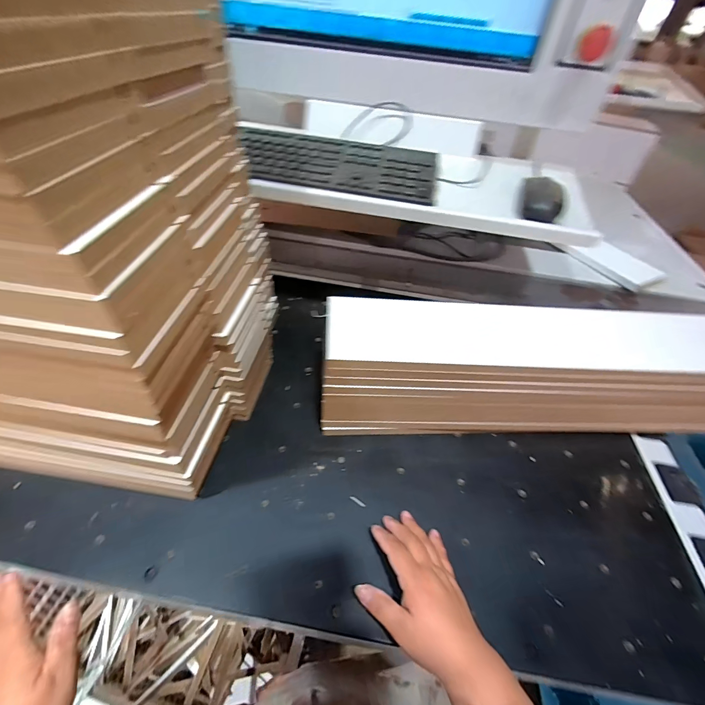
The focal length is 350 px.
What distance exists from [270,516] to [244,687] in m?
0.744

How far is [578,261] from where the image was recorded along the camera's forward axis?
2.211 ft

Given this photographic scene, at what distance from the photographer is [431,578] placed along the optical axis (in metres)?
0.349

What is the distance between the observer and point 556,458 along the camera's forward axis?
51.2 cm

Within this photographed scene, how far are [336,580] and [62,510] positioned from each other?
33.1 cm

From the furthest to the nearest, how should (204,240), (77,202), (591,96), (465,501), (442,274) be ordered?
(442,274), (591,96), (465,501), (204,240), (77,202)

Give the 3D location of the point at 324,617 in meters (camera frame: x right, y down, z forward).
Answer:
(-0.029, 0.277, 0.366)

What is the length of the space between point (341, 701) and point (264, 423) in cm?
34.7

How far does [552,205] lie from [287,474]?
1.666ft

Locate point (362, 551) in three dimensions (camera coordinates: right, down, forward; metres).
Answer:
(0.012, 0.230, 0.406)

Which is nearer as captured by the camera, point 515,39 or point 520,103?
point 515,39

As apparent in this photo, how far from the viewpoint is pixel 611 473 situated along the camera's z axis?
1.636ft

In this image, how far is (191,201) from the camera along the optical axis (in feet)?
0.992

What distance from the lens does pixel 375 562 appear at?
0.398 m

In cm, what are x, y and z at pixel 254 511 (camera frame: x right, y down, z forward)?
(-12.0, 19.5, 43.0)

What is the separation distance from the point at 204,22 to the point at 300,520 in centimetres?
50.4

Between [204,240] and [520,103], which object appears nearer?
[204,240]

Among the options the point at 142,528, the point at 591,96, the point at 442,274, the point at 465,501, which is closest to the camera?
the point at 142,528

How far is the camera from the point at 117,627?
0.910m

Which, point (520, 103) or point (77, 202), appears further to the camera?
point (520, 103)

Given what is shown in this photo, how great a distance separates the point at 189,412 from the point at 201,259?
0.543 ft

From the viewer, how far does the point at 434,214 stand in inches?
19.01

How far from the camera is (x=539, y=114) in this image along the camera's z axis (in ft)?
1.874
